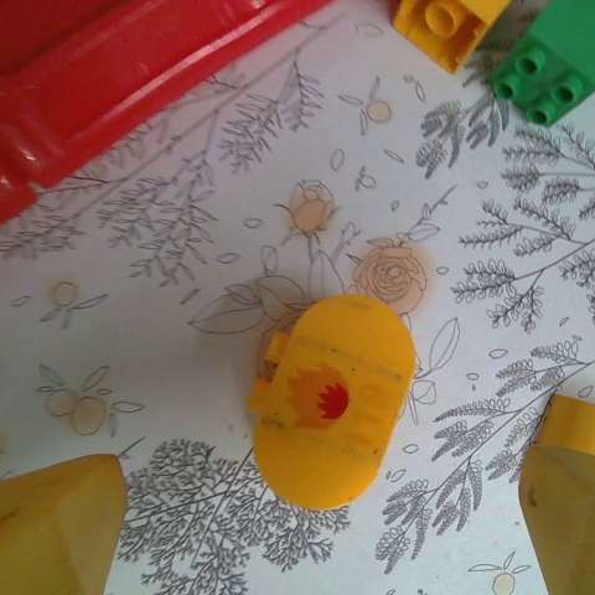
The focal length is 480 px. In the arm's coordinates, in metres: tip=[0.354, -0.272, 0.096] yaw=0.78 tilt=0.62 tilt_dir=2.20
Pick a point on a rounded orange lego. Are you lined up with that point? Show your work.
Rounded orange lego: at (334, 399)
Where the gripper would land, going straight down: (305, 444)
Error right in the picture ≈ 0.008 m
Error up in the picture ≈ 0.013 m
Picture right, in the arm's axes = (cos(yaw), sin(yaw)) = (cos(0.78), sin(0.78)) = (0.711, 0.703)
Picture up, in the arm's axes = (-sin(yaw), cos(yaw)) = (-0.703, 0.711)
Move = error right × picture right + error up × picture up = 0.008 × (0.711, 0.703) + 0.013 × (-0.703, 0.711) = (-0.003, 0.015) m
Target = tip + move = (0.354, -0.272) + (-0.003, 0.015) = (0.351, -0.257) m
Length of the move = √((-0.003)² + 0.015²) = 0.015 m
Lined up (within 0.02 m)? 0.015 < 0.02, so yes
